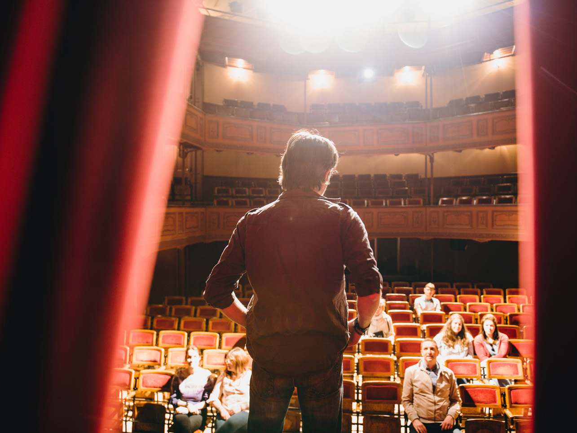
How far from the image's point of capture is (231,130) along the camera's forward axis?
1037 centimetres

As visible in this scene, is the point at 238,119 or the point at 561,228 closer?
the point at 561,228

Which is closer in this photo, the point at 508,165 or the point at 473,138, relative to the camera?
the point at 473,138

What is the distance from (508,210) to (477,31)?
618cm

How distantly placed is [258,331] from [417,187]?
11911mm

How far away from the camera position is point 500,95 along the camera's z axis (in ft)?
35.9

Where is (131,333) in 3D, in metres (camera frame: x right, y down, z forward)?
(-2.40, 1.79, 5.69)

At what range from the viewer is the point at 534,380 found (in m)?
1.15

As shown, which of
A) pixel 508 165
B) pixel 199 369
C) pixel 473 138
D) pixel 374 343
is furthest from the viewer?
pixel 508 165

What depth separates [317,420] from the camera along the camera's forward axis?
98 cm

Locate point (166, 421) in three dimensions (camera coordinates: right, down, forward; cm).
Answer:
(-144, 242, 436)

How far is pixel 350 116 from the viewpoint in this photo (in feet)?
38.1

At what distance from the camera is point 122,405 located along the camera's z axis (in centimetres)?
312

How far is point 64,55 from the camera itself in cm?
96

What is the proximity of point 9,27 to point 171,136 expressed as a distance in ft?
25.8

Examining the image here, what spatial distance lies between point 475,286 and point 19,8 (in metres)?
11.0

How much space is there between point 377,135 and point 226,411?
30.4 feet

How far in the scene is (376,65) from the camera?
12989mm

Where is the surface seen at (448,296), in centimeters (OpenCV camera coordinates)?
(344, 172, 782)

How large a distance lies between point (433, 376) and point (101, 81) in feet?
10.2

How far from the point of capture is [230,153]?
13.1 m

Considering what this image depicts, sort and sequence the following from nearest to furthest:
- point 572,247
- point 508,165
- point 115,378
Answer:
1. point 572,247
2. point 115,378
3. point 508,165

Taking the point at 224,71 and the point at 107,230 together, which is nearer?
the point at 107,230
